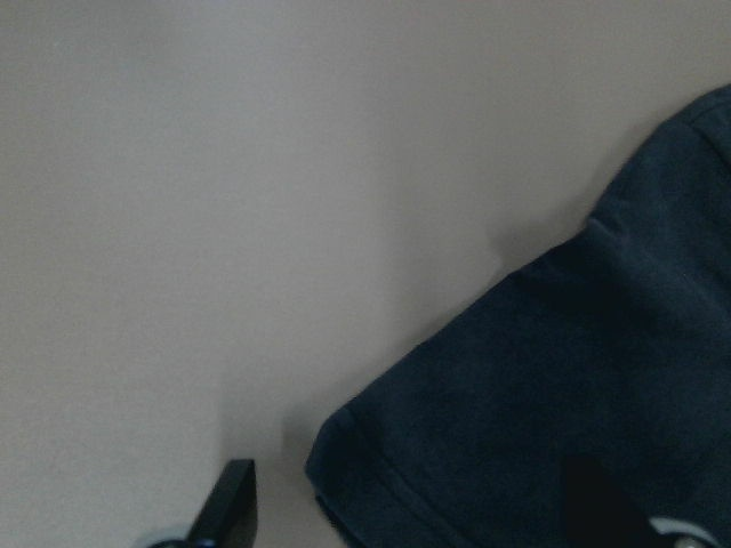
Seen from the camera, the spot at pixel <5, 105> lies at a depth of 8 inches.
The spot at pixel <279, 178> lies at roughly 8 inches from the camera.
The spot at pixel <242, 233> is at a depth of 8 inches.
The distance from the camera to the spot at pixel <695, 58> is 11 inches.
